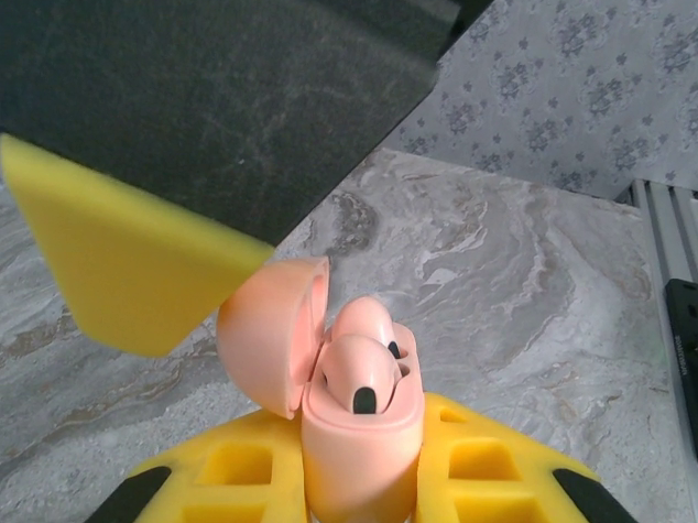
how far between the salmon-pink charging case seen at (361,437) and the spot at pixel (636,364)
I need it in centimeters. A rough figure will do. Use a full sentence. The vector from the salmon-pink charging case seen at (361,437) to the spot at pixel (636,364) has a length of 39 cm.
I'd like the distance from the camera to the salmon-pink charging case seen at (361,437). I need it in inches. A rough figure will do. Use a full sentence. The salmon-pink charging case seen at (361,437) has a depth from the camera of 2 in.
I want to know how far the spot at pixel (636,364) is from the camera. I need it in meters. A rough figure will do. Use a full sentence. The spot at pixel (636,364) is at a depth of 0.36 m.
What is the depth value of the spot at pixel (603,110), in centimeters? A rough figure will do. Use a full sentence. The spot at pixel (603,110) is at a depth of 55 cm.
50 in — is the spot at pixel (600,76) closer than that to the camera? yes
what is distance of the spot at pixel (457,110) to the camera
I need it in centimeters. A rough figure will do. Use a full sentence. From where the picture was taken, the spot at pixel (457,110) is about 62 cm away.
